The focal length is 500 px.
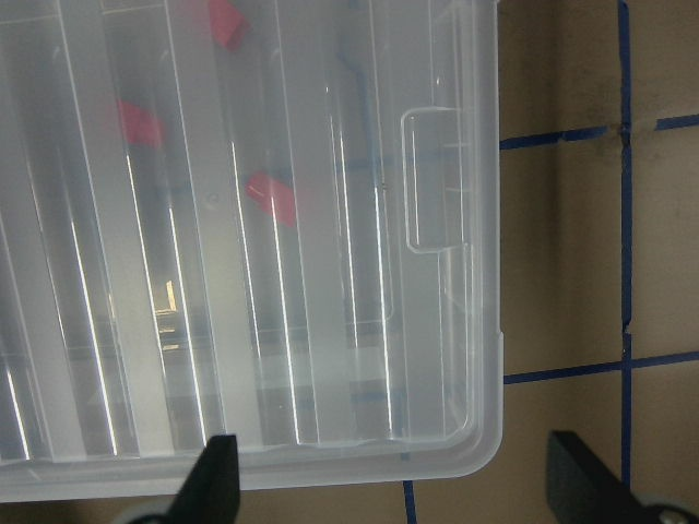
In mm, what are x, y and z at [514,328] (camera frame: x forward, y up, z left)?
(512, -70, -161)

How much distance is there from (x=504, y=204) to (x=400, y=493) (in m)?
0.33

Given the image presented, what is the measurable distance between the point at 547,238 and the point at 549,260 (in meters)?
0.02

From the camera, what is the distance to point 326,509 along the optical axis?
55.5cm

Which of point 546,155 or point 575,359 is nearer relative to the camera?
point 546,155

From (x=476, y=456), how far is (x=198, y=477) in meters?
0.25

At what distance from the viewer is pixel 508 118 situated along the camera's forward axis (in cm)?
46.7

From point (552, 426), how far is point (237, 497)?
0.47m

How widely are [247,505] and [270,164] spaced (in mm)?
387

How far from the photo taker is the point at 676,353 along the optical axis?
522 mm

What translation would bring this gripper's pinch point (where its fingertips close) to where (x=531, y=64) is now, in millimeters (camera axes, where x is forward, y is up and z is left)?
(297, 236, -148)

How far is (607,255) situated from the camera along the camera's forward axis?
0.50 metres

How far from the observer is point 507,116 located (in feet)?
1.53

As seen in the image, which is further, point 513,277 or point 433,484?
point 433,484

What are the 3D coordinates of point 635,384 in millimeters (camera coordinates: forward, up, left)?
(529, -133, -293)

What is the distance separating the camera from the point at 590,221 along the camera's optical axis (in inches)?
19.27

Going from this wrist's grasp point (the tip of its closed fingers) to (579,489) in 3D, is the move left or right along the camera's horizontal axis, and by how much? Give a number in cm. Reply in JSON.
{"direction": "right", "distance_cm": 4.4}

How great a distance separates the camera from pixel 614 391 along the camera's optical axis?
530 mm

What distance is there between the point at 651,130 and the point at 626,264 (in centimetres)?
13.0

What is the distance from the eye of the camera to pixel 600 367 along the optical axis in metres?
0.52

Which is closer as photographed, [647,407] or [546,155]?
[546,155]

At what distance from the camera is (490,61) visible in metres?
0.29

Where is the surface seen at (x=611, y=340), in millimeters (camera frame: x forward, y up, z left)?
(517, -84, -262)

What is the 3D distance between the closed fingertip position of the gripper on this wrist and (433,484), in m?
0.44

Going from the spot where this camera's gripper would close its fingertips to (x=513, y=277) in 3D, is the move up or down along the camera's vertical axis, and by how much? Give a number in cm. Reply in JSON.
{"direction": "up", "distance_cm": 4.1}
